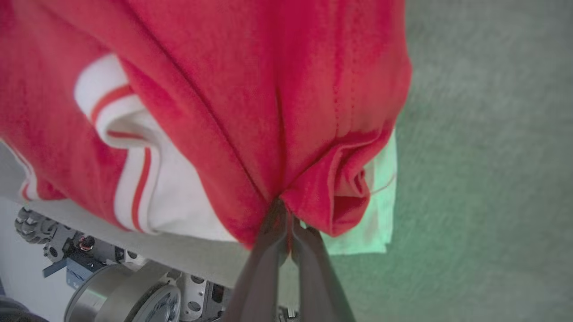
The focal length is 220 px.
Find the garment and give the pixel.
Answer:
(251, 89)

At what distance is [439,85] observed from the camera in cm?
7.3

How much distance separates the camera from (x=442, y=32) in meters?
0.066
